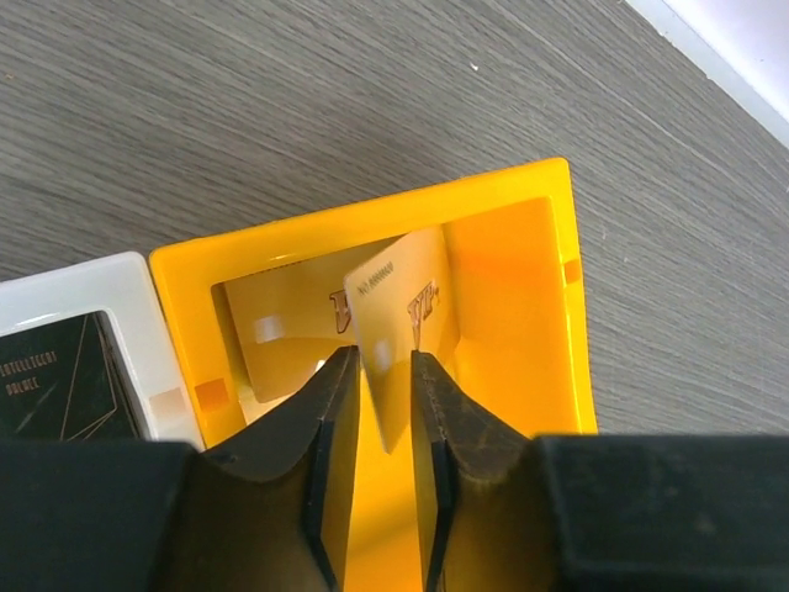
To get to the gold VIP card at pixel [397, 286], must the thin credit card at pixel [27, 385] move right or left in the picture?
Right.
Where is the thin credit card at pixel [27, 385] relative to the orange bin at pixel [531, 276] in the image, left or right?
Left.
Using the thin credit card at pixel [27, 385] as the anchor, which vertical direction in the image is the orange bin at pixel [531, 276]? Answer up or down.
Up.
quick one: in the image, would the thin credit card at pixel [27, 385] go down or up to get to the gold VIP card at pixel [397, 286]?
Up.
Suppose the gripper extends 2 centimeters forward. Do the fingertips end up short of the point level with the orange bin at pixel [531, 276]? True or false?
True.
